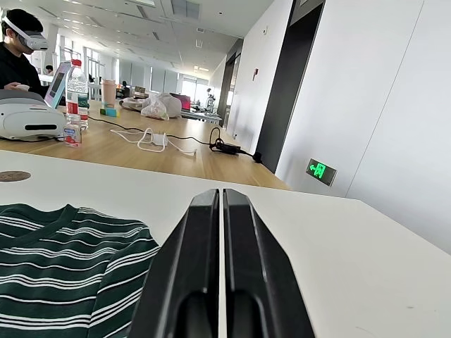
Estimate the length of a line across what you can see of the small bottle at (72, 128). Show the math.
Real size ≈ 8.3 cm
Opposite edges: (72, 114), (72, 146)
Size in pixels = 146 − 114 = 32 px
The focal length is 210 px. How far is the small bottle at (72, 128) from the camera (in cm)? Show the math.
Depth = focal length × real size ÷ size in pixels = 210 × 8.3 ÷ 32 = 54.5 cm
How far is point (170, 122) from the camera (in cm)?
129.4
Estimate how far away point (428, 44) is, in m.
0.92
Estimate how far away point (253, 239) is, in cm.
6.5
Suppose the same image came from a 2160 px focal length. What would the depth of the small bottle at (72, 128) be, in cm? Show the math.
Depth = focal length × real size ÷ size in pixels = 2160 × 8.3 ÷ 32 = 560.2 cm
